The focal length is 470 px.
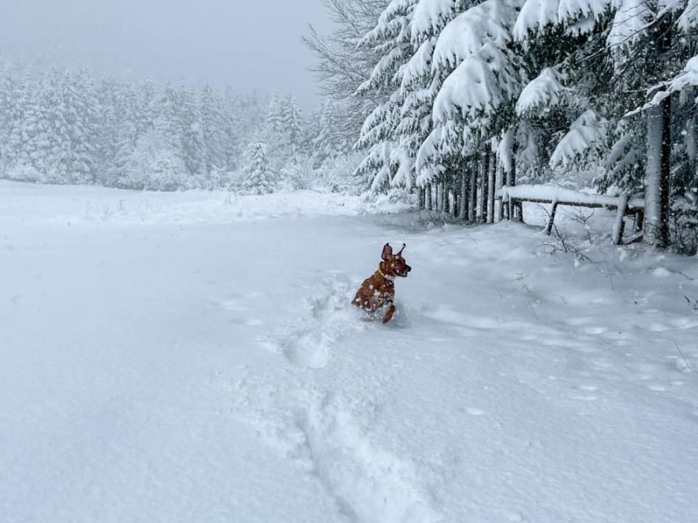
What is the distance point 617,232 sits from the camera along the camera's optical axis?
25.5 feet

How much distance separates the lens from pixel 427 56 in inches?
348

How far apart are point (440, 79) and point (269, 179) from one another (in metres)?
29.1

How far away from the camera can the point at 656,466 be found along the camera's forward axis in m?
2.46

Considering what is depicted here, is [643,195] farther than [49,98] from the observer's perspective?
No

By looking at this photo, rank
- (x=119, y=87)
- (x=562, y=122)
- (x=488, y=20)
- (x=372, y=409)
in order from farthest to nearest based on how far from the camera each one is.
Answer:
(x=119, y=87) > (x=562, y=122) > (x=488, y=20) > (x=372, y=409)

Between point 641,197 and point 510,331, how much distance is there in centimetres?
461

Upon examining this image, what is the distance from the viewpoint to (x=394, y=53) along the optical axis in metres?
12.3

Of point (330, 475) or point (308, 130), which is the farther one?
point (308, 130)

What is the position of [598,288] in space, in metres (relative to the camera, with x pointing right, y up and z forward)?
(3.24, -0.35, 6.09)

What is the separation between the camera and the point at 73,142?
47875mm

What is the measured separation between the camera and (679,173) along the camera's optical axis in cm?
866

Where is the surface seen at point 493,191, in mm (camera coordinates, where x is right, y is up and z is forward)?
(3595, 1732, 11641)

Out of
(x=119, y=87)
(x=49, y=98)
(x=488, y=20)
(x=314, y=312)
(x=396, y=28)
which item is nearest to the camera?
(x=314, y=312)

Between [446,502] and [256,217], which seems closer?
[446,502]

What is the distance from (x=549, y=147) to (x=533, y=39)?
4.05 metres

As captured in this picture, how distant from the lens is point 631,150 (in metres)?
9.14

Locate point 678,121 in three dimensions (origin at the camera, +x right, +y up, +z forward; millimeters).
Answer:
(5813, 2474, 8266)

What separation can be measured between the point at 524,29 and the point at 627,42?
1.36 m

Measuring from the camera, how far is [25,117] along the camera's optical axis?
46.2 metres

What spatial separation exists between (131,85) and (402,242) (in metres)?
60.0

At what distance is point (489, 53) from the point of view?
752 cm

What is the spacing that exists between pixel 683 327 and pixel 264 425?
4.37 meters
